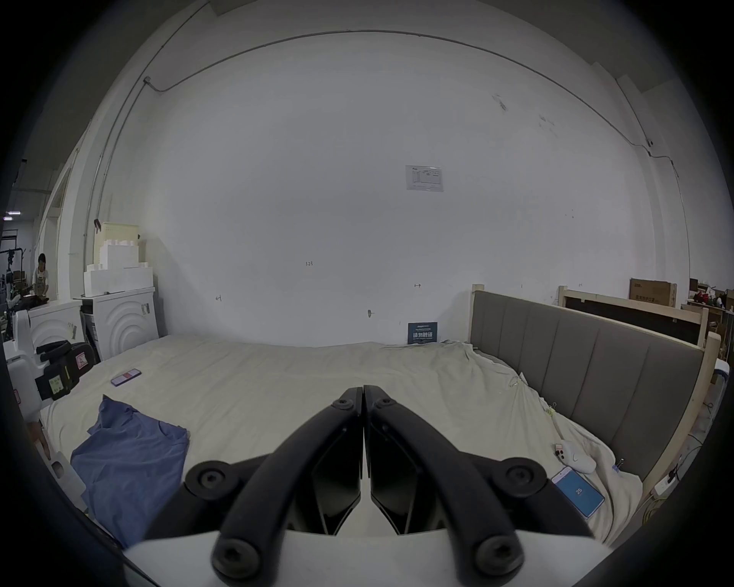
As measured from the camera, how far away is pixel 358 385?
2.421 ft

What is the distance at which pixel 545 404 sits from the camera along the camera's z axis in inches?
17.41

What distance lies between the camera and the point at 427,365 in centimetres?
87.9

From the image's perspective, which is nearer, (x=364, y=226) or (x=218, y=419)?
(x=218, y=419)

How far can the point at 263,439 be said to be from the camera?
432 mm

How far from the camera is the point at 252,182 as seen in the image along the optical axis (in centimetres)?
112.6

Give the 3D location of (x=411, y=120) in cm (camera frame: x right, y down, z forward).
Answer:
(28.3, -112.0, 109.3)

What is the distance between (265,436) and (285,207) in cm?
114.7

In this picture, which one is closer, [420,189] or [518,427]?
[518,427]

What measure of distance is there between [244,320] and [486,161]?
189.0 cm

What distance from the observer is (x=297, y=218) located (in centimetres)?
116.2

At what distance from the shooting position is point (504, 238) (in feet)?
3.900

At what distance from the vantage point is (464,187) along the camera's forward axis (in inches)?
45.34

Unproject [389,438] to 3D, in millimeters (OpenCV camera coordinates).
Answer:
(8, 54, 70)

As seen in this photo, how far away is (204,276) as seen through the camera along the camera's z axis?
1190mm

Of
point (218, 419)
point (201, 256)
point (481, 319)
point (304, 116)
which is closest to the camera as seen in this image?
point (218, 419)

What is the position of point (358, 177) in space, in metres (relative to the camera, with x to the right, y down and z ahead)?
(-0.051, -0.674, 1.140)

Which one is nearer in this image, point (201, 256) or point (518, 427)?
point (518, 427)

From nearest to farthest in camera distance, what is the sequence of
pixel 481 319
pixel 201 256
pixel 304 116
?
pixel 481 319 < pixel 304 116 < pixel 201 256

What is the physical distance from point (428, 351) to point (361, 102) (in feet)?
5.234

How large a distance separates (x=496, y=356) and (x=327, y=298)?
923 mm

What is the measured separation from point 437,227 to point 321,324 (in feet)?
2.863

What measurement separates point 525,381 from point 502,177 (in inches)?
50.16
